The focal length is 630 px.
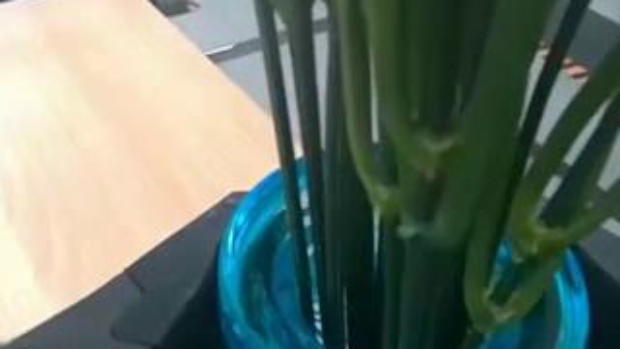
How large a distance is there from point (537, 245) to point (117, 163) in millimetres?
215

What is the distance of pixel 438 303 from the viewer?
72 millimetres

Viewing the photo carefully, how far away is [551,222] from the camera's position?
0.220 ft

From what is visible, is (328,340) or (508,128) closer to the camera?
(508,128)

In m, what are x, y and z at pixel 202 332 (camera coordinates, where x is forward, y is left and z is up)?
(0.074, 0.012, -0.018)

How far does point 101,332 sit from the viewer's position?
0.063 metres

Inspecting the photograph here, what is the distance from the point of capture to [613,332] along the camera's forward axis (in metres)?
0.073

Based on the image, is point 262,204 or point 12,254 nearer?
point 262,204

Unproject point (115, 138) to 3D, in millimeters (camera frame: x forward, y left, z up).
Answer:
(268, 82, 15)

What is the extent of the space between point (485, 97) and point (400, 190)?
0.045 ft

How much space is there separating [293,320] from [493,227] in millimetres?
32

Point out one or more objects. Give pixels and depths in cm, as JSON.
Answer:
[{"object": "green stems", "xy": [423, 49], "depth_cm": 5.4}]

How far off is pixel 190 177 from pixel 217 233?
0.172 m

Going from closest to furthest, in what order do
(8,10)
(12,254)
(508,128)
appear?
(508,128)
(12,254)
(8,10)

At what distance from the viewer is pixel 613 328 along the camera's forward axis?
0.239 feet

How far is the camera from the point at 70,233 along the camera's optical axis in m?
0.230

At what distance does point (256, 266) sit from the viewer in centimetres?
8.7

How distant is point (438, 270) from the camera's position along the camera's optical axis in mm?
68
